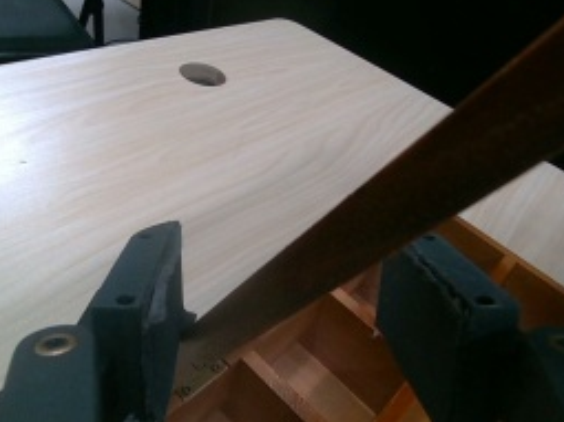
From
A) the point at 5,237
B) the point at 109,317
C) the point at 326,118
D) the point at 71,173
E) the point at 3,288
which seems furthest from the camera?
the point at 326,118

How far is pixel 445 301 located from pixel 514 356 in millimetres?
11

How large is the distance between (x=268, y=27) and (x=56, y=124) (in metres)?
0.373

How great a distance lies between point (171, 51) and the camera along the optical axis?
51.8cm

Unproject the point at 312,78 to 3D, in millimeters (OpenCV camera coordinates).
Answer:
(34, -153, 568)

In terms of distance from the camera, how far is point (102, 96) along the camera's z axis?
41.6cm

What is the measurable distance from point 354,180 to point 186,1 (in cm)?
118.6

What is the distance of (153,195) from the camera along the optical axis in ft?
1.105

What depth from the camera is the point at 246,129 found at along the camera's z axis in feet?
1.450

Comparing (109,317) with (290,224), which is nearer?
(109,317)

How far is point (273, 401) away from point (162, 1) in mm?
1437

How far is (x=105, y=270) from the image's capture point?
276 millimetres

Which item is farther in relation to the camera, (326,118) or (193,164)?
(326,118)

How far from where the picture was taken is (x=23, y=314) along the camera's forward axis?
23.8cm

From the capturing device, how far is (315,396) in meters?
0.255

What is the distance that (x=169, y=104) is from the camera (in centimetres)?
43.4

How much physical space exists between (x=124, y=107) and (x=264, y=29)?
296 mm

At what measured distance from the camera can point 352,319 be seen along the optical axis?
24.6 centimetres

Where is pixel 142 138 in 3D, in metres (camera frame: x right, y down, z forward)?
(-0.114, -0.060, 0.385)

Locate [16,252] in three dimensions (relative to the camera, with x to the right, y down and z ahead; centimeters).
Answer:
(-15.5, 2.4, 26.5)

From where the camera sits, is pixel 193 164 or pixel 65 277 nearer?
pixel 65 277

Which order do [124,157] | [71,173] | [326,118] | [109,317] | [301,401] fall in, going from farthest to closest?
[326,118] > [124,157] > [71,173] > [301,401] > [109,317]
